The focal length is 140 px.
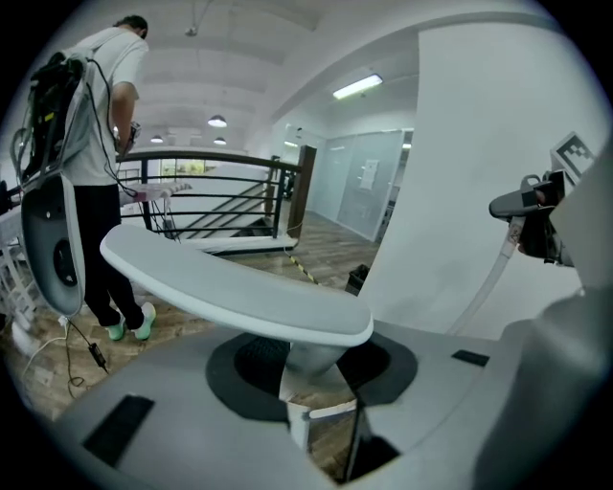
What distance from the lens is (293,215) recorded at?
5.919 feet

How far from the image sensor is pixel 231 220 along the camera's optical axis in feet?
8.73

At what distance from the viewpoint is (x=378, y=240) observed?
9.653ft

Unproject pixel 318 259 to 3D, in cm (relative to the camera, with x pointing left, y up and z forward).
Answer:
(-13.3, -20.7, 176.1)

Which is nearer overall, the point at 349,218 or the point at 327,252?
the point at 327,252

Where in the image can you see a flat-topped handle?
[240,286]

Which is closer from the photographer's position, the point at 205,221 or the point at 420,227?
the point at 420,227

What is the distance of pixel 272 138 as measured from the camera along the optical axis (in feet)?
10.78

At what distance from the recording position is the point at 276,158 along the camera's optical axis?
254.4 centimetres

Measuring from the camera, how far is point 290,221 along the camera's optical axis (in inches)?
73.35

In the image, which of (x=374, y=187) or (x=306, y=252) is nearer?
(x=306, y=252)

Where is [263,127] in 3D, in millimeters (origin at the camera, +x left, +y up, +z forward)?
(1141, 3020, 3105)

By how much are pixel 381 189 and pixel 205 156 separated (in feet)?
9.74

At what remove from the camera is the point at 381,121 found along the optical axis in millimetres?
2359

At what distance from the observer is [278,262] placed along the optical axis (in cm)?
153.8

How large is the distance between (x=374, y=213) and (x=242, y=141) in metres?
6.18

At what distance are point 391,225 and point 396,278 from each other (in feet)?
0.95

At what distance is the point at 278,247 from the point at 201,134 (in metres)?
6.42
